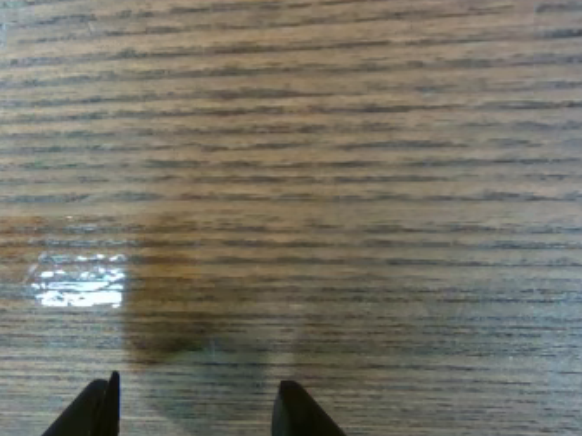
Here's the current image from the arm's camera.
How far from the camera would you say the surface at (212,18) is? 7.5 cm
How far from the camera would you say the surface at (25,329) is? 9.7 cm
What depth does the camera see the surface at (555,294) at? 9.6 cm
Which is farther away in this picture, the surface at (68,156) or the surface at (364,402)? The surface at (364,402)
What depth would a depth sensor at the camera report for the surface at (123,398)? 10.5 cm
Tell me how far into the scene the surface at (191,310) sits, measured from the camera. 9.6 cm
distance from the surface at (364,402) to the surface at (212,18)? 7.2 cm
